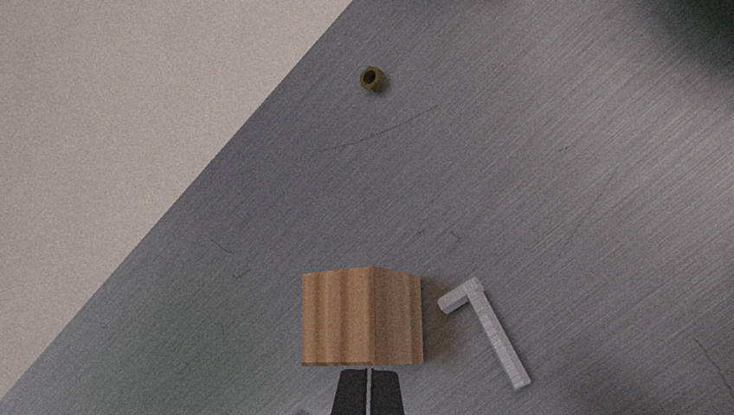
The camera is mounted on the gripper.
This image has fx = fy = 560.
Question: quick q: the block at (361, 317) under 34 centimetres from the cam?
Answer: Yes.

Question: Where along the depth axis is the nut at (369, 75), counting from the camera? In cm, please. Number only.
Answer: 25.1

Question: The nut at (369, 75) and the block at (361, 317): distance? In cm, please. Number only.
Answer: 11.5

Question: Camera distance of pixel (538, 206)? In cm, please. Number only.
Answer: 19.9

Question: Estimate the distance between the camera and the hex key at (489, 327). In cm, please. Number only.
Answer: 19.4

